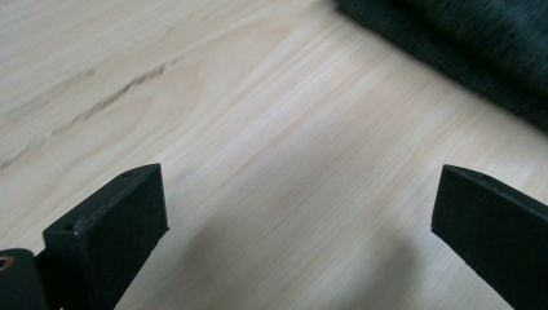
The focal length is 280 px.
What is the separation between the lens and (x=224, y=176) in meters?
0.122

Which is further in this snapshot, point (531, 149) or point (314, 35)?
point (314, 35)

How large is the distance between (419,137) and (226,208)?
0.091m

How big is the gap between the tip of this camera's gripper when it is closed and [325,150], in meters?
0.020

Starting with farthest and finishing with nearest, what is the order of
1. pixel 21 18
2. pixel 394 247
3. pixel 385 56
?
1. pixel 21 18
2. pixel 385 56
3. pixel 394 247

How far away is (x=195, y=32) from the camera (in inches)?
6.35

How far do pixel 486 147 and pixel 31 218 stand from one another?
0.198 meters

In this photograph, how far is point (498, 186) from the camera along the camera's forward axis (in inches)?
2.78

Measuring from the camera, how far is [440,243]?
10.7cm

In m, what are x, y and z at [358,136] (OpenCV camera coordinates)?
(0.039, -0.009, 0.128)

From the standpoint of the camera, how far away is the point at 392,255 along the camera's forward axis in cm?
10.5

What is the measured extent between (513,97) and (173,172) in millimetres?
160

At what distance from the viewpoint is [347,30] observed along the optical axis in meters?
0.158

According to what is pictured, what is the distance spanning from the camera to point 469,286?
100 mm

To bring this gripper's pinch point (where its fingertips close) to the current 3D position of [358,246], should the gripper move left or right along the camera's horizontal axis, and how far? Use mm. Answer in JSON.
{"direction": "right", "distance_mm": 23}

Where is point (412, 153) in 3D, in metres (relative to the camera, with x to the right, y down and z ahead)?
(0.061, -0.001, 0.124)

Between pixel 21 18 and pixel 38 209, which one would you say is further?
pixel 21 18

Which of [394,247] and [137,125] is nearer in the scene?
[394,247]

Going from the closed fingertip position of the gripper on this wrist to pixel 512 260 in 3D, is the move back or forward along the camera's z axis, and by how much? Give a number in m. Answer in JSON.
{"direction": "back", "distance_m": 0.048}

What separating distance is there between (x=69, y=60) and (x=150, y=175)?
0.408ft

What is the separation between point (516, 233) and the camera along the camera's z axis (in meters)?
0.064

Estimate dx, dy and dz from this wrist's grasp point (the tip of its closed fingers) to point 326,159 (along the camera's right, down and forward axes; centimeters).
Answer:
(1.3, -0.6, 1.0)

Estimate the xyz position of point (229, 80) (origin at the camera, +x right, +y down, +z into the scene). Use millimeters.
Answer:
(-23, -38, 145)

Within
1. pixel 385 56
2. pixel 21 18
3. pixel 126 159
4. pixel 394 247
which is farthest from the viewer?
pixel 21 18

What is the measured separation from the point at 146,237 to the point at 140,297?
4.0cm

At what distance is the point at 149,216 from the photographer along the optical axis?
7.9cm
